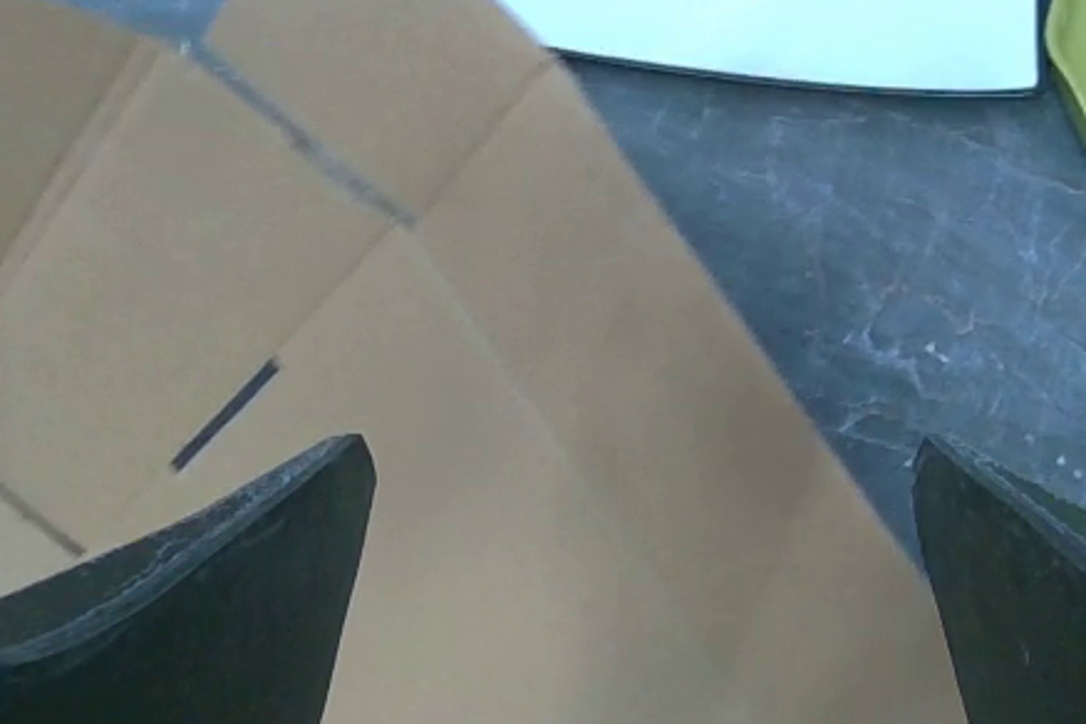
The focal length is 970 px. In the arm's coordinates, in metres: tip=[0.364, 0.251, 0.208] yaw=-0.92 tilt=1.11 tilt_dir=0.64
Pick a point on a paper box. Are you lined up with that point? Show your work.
Paper box: at (643, 685)
Spot straight below the gripper: (634, 491)
Offset right in the image ~ 0.003 m
Offset up in the image ~ -0.044 m
Image right, in the arm's axes = (cos(yaw), sin(yaw)) = (cos(-0.92), sin(-0.92)) = (0.606, -0.796)
Image up, in the arm's axes = (-sin(yaw), cos(yaw)) = (0.796, 0.606)
Move = offset right * image right + offset up * image up = 0.003 * (0.606, -0.796) + (-0.044) * (0.796, 0.606) = (-0.033, -0.029) m
New position = tip + move = (0.364, 0.251) + (-0.033, -0.029) = (0.331, 0.222) m
Distance to move = sqrt((-0.033)**2 + (-0.029)**2) = 0.044 m
Lined up (within 0.02 m)? 0.044 >= 0.02, so no
